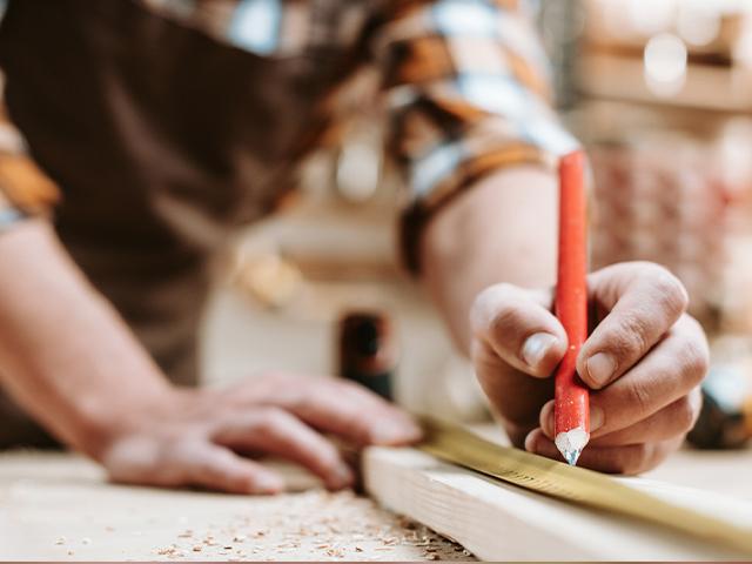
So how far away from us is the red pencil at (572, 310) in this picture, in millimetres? The red pencil at (572, 310) sits about 666 mm away.
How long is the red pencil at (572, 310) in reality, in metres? 0.16 m, roughly.
